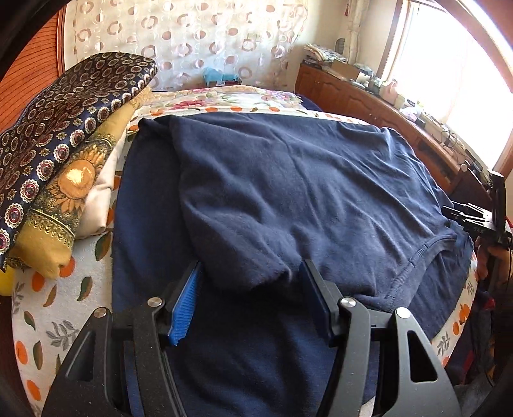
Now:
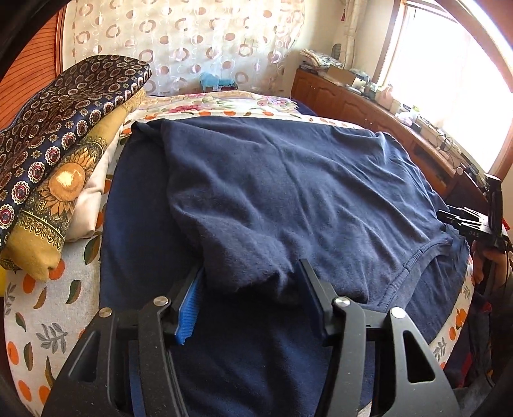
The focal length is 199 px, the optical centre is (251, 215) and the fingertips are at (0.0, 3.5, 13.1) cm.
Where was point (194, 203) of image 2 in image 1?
[206, 200]
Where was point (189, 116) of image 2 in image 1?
[195, 112]
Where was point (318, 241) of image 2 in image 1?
[327, 235]
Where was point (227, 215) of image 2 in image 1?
[240, 211]
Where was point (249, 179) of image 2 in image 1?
[259, 175]
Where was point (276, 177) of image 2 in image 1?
[285, 173]
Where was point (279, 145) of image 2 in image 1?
[287, 141]
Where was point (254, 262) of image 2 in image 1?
[265, 261]
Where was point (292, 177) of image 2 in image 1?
[300, 173]
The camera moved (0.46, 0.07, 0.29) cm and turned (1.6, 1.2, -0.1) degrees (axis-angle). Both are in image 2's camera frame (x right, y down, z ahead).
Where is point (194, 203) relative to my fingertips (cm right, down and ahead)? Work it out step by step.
Match in image 1: (206, 200)
Lens distortion: small
Corrected for the turn = (206, 200) rotated by (-1.6, -1.2, 0.1) degrees = (202, 205)
Disparity in x = 202 - 194 = 8 px, too small to triangulate
Depth ~ 13.7 cm
Right of the camera = (x - centre x) * depth / focal length = (194 - 251) * 13.7 / 199 = -3.9 cm
Down from the camera = (y - centre y) * depth / focal length = (203 - 215) * 13.7 / 199 = -0.8 cm
From the fingertips = (right, down, depth) - fingertips = (-3.9, -0.8, 13.7) - (0.0, 3.5, 13.1) = (-3.9, -4.3, 0.6) cm
Would the fingertips close on that exact spot? no
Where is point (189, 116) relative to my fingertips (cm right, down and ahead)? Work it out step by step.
Match in image 1: (195, 112)
Lens distortion: too large to triangulate
Depth ~ 26.2 cm
Right of the camera ~ -9.4 cm
Down from the camera ~ -14.9 cm
From the fingertips = (right, down, depth) - fingertips = (-9.4, -14.9, 26.2) - (0.0, 3.5, 13.1) = (-9.4, -18.4, 13.1) cm
Would the fingertips close on that exact spot? no
